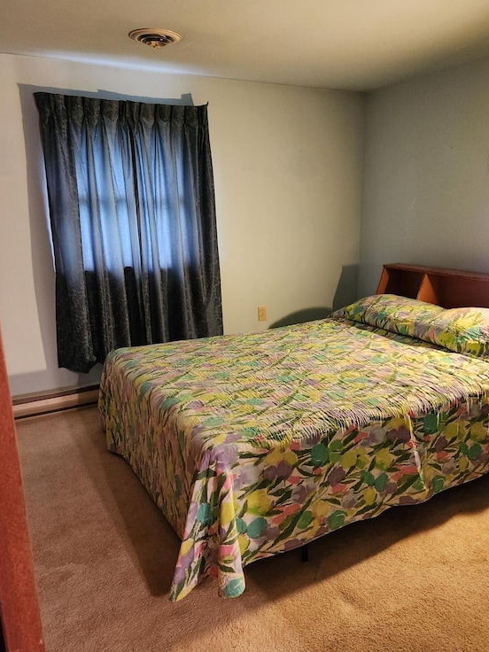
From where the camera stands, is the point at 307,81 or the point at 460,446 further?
the point at 307,81

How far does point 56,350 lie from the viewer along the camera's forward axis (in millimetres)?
3308

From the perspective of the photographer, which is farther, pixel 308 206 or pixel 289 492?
pixel 308 206

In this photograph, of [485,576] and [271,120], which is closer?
[485,576]

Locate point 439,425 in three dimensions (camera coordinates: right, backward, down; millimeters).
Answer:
(828, -2041, 422)

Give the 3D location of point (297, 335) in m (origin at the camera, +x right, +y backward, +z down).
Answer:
(0.33, -3.04, 0.06)

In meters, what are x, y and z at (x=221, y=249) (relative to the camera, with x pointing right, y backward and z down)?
(-0.18, -3.72, -0.58)

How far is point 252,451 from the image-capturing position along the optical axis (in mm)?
1688

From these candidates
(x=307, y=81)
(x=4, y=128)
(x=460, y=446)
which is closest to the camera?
(x=460, y=446)

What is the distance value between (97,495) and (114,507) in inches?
5.6

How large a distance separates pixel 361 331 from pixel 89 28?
2.24m

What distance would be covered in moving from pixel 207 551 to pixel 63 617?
534mm

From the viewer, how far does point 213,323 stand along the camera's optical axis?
3.69 meters

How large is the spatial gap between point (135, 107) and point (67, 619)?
2.82 meters

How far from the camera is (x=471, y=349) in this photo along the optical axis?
2524 mm

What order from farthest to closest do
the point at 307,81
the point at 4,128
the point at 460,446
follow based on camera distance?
the point at 307,81, the point at 4,128, the point at 460,446

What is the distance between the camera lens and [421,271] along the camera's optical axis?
340cm

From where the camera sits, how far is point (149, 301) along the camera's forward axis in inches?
133

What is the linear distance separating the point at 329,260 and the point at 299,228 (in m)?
0.41

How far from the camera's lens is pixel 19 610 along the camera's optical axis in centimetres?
44

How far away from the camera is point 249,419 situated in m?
1.85

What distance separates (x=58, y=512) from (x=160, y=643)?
0.91 metres

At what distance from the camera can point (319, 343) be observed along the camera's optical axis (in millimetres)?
2865
